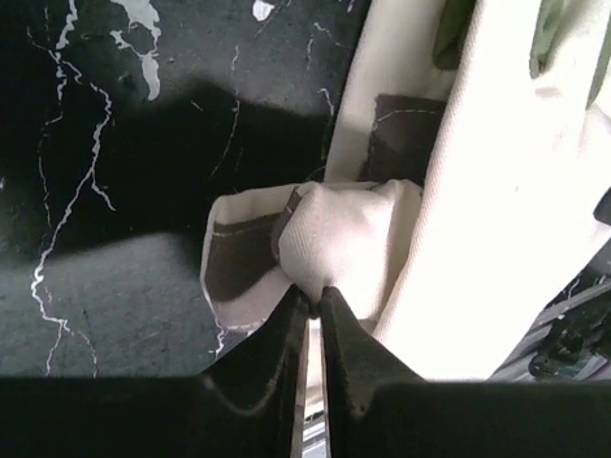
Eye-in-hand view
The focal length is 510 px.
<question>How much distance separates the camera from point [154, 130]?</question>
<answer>Point [154, 130] sits about 132 mm away.</answer>
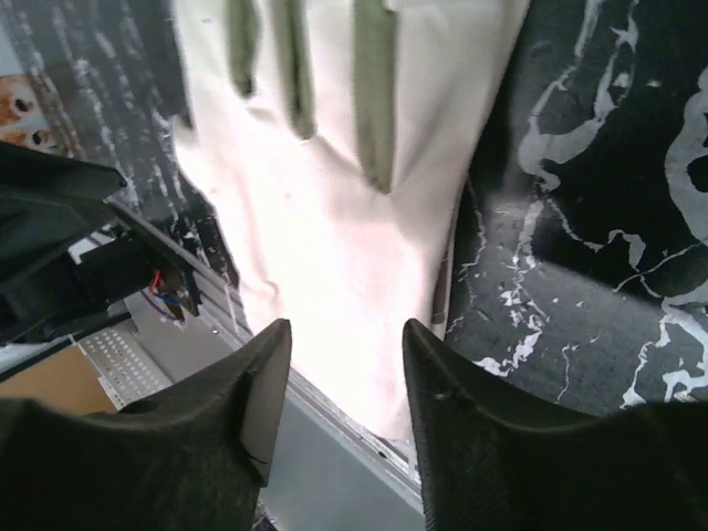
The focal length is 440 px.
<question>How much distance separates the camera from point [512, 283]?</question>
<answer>Point [512, 283] sits about 165 mm away.</answer>
